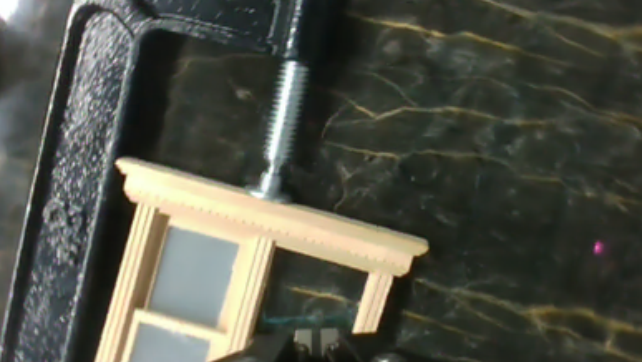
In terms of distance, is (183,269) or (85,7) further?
(183,269)

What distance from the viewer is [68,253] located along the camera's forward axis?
0.397m

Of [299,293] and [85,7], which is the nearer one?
[85,7]

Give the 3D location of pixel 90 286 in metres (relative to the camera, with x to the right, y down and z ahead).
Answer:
(-0.120, 0.055, 0.397)

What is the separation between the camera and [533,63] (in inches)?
14.78

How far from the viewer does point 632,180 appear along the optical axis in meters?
0.379

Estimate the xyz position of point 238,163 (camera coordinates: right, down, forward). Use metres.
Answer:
(-0.044, -0.009, 0.395)

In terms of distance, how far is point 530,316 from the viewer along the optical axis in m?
0.394

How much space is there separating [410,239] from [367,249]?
2.2cm

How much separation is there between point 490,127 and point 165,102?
17.0cm

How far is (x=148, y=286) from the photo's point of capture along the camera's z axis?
0.402 m

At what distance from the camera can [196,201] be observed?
0.379 m

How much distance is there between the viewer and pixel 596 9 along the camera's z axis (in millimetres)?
369

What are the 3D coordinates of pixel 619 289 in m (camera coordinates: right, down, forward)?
(0.153, 0.056, 0.388)

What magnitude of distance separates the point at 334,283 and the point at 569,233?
124 mm

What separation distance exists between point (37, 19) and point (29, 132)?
60 millimetres

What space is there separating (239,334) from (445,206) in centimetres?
12.5

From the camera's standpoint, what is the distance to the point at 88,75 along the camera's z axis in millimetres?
382

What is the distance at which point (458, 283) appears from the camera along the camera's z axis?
1.295ft

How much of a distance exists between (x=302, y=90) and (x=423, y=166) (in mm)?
75
